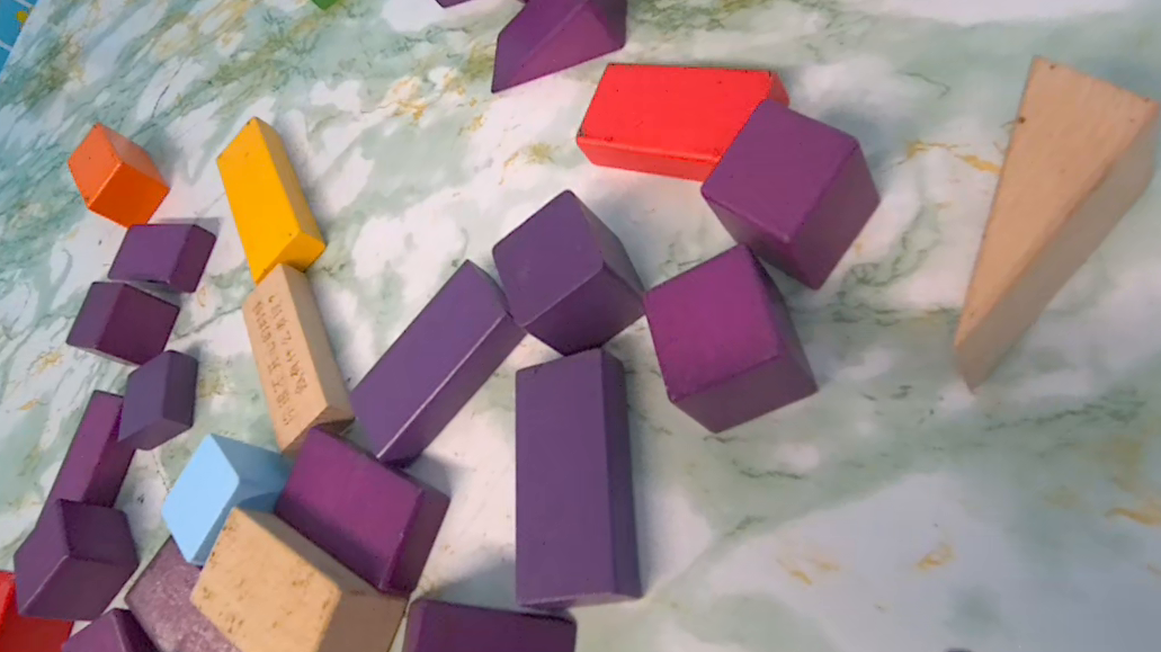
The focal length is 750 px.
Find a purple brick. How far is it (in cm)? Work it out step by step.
Position in the image: (457, 340)
Edges: (398, 336), (469, 399)
Span in pixels = √((469 - 398)² + (399 - 336)²) = 95 px
Physical span ≈ 3.1 cm
Distance from the camera = focal length · physical span / span in pixels = 750 · 3.1 / 95 = 24.5 cm
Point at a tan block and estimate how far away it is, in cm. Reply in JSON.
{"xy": [292, 607], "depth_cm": 20.7}
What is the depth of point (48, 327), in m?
0.407
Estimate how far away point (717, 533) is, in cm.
18.6
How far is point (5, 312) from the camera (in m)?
0.443
